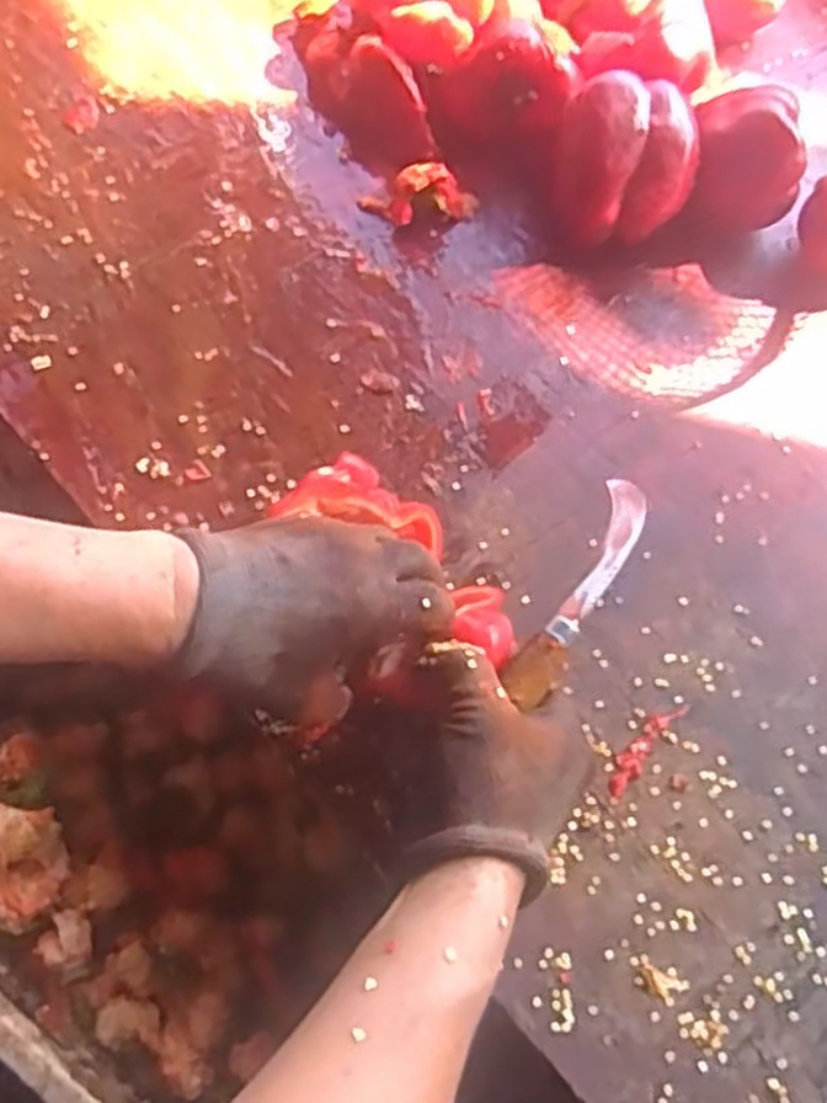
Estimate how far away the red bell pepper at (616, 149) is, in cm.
62.5
